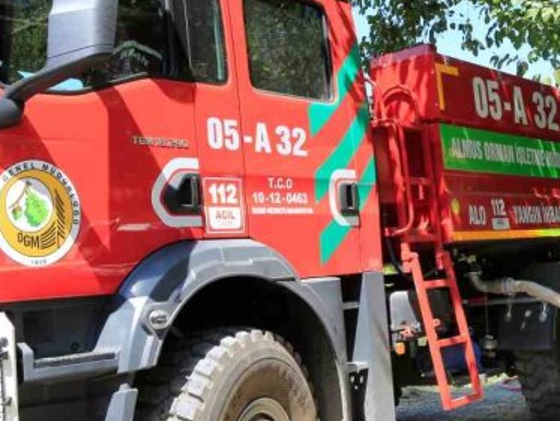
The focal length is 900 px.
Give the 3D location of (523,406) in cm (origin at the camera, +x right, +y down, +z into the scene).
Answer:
(209, 168, 780)

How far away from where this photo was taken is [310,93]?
461 centimetres

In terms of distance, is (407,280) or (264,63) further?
(407,280)

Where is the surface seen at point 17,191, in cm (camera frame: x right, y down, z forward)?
(-92, -7, 322)

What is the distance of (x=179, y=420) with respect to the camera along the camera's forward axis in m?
3.50

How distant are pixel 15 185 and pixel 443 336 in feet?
10.5

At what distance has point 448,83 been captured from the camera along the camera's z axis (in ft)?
17.8

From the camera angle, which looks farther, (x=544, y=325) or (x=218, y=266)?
(x=544, y=325)

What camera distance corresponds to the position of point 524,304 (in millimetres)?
6202

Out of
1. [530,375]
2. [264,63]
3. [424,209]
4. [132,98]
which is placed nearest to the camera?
[132,98]

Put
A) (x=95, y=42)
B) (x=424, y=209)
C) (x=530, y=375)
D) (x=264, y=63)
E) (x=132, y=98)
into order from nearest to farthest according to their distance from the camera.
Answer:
(x=95, y=42) → (x=132, y=98) → (x=264, y=63) → (x=424, y=209) → (x=530, y=375)

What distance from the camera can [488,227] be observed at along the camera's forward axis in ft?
18.6

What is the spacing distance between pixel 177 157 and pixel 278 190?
652 millimetres

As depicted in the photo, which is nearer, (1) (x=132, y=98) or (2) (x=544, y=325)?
(1) (x=132, y=98)

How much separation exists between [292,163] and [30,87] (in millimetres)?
1546

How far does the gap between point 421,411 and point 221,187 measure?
4.98 metres

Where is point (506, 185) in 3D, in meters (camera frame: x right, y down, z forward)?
(1.51, -0.17, 5.95)

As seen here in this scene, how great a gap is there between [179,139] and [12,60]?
0.77 meters

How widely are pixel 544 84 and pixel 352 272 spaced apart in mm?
2826

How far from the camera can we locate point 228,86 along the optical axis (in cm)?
409

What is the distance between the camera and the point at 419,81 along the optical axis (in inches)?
209

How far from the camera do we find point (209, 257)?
372cm

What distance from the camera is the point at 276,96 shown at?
4346 millimetres
